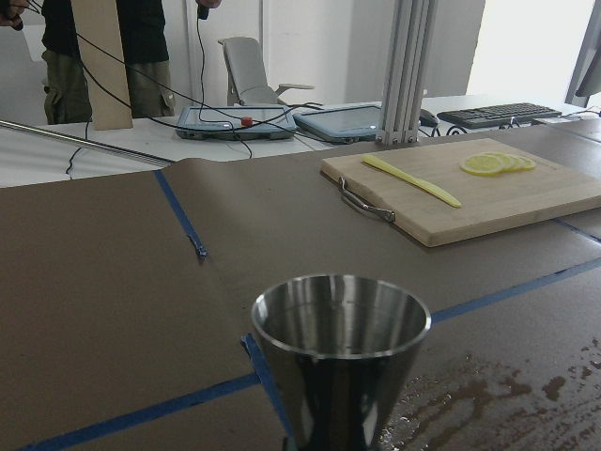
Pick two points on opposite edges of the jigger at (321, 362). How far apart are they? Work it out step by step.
True size ≈ 5.6 cm
Edges: (268, 362), (411, 362)
Apparent size = 411 - 268 = 143 px
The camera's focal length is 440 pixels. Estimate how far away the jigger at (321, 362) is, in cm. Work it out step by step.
Depth = focal length * true size / apparent size = 440 * 5.6 / 143 = 17.2 cm
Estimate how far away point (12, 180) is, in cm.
80.2
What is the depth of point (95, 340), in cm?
31.1
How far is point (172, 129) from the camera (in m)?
1.135
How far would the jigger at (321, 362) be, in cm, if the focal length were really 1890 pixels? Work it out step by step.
Depth = focal length * true size / apparent size = 1890 * 5.6 / 143 = 74.0 cm
